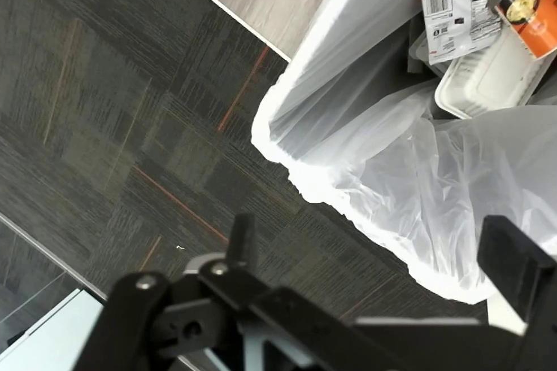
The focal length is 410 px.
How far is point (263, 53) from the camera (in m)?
1.24
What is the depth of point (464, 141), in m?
0.63
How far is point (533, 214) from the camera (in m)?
0.48
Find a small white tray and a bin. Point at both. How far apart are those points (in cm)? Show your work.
Small white tray: at (491, 79), depth ≈ 71.2 cm
Bin: at (542, 162), depth ≈ 50.3 cm
Offset across the image ≈ 16.1 cm
Depth offset = 71.2 − 50.3 = 20.9 cm
Straight-line distance = √(offset across the image² + depth offset²) = √(16.1² + 20.9²) = 26.4 cm
